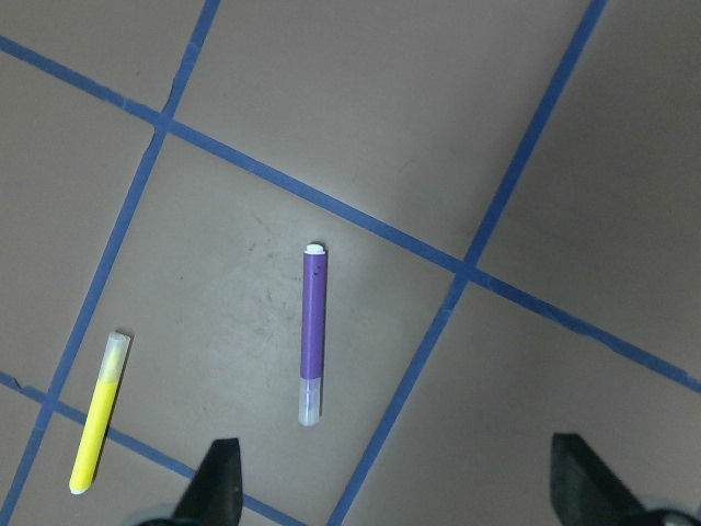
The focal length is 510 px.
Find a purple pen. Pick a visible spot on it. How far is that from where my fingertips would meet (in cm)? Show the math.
Where the fingertips would meet: pixel (392, 447), depth ~ 16.0 cm
Purple pen: pixel (314, 254), depth ~ 35.9 cm
Forward = object depth - fingertip depth = 35.9 - 16.0 = 19.9 cm
Right of the fingertips ~ -4.0 cm
Down from the fingertips ~ -6.5 cm
Total distance = sqrt(forward**2 + right**2 + down**2) = sqrt(19.9**2 + (-4.0)**2 + (-6.5)**2) = 21.3 cm
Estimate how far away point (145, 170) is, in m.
0.37
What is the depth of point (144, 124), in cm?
36.8
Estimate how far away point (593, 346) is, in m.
0.37
